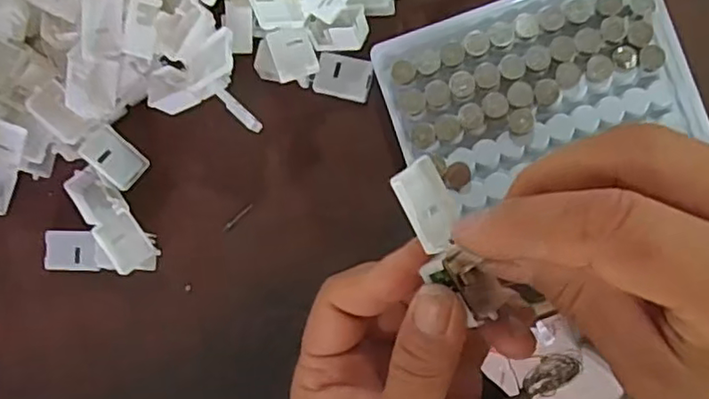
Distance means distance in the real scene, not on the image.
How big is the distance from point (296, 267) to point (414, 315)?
0.124 meters

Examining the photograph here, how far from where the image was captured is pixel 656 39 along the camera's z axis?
10.84 inches

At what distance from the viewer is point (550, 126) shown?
0.908 feet

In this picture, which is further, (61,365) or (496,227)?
(61,365)

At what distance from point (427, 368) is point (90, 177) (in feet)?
0.672

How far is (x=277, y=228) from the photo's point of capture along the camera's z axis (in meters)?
0.305

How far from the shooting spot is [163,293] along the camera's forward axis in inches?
11.97

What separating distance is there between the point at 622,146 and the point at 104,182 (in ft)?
0.796

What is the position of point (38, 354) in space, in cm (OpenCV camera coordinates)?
(-15.1, 7.6, 30.1)

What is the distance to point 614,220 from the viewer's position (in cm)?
14.1

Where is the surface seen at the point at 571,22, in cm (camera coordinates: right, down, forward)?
(9.7, -7.7, 27.9)

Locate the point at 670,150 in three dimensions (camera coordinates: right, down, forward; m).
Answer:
(0.079, -0.012, 0.150)

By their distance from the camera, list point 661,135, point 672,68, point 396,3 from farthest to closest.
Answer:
point 396,3 → point 672,68 → point 661,135

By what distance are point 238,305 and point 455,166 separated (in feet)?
0.404

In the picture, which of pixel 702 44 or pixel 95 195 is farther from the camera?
pixel 95 195

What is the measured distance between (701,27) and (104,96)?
28.0 cm

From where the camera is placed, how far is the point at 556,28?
0.918 feet

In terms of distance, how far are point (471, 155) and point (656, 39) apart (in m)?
0.097

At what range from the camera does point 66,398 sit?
297 millimetres

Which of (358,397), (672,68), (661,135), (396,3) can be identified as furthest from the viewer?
(396,3)

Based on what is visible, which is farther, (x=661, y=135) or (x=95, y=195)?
(x=95, y=195)

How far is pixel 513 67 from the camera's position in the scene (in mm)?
279

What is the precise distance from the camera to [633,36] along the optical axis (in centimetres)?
27.3
